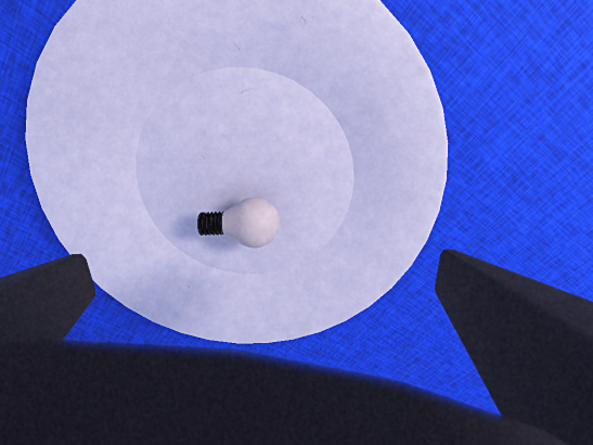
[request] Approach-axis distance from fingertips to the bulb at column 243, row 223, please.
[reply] 7.0 cm
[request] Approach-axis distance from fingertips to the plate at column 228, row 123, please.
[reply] 9.6 cm
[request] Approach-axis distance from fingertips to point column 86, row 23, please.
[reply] 7.9 cm
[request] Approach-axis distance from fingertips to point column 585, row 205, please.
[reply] 10.7 cm
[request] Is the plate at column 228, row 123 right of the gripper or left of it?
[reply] left
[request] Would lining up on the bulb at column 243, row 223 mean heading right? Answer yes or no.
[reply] no
